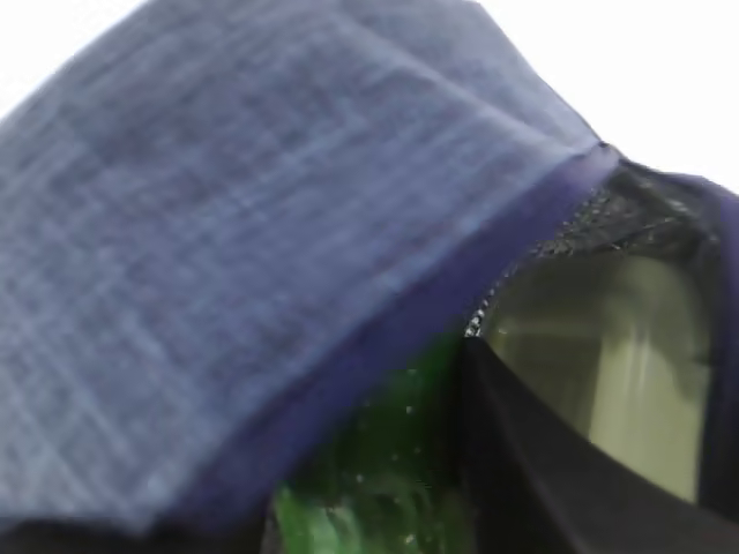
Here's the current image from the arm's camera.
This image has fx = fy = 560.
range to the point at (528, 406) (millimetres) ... 89
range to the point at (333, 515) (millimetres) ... 100
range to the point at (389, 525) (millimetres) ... 100
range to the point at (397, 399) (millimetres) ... 100
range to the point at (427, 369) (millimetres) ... 103
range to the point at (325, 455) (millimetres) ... 99
